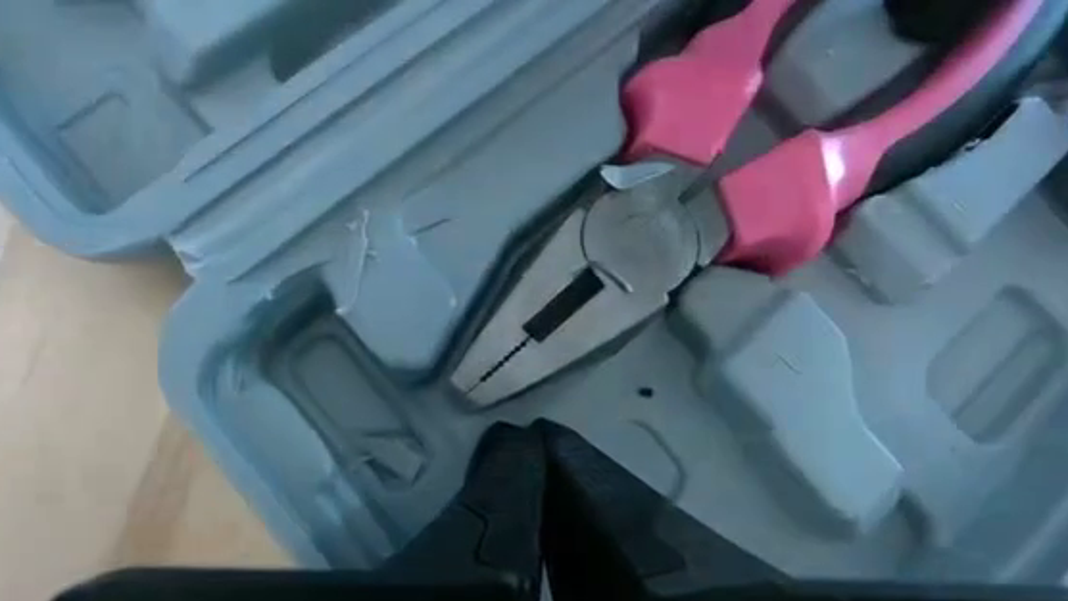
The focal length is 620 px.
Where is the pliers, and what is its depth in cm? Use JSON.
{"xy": [667, 227], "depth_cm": 9.8}
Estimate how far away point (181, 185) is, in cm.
8.3
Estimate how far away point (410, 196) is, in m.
0.093
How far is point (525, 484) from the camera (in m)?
0.080
